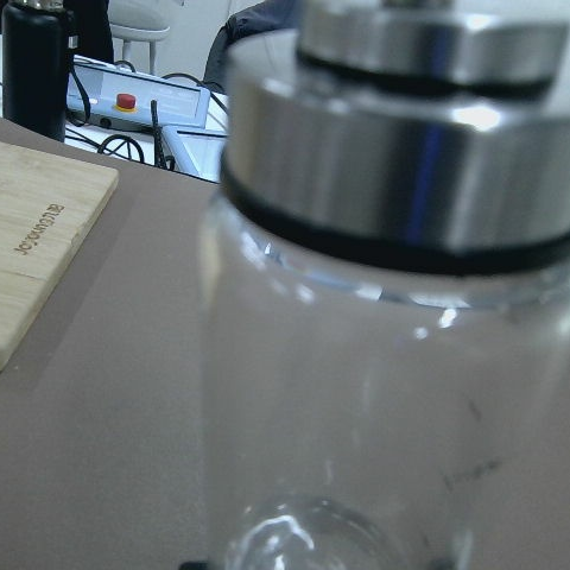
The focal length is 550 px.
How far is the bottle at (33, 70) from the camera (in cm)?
60.1
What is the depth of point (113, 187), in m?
0.46
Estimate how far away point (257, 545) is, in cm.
23.9
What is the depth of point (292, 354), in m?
0.29
